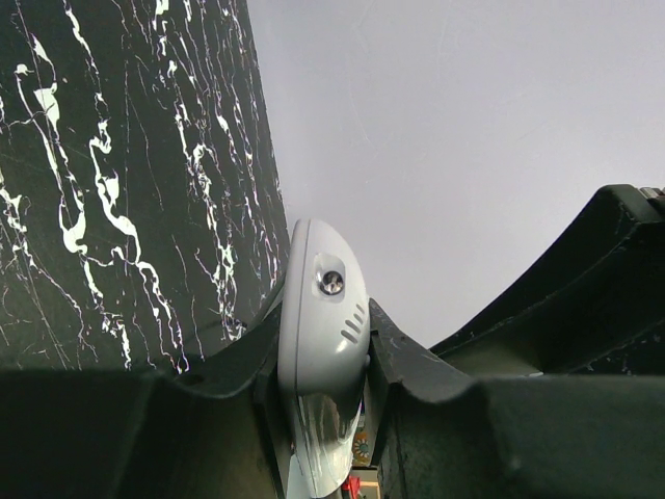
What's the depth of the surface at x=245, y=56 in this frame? Around 0.554 m.
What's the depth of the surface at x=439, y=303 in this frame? Around 0.763 m.
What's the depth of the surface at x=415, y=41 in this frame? Around 0.622 m.
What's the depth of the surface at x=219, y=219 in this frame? Around 0.435 m.
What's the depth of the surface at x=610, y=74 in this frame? Around 0.604 m.
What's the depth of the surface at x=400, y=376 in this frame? Around 0.077 m.
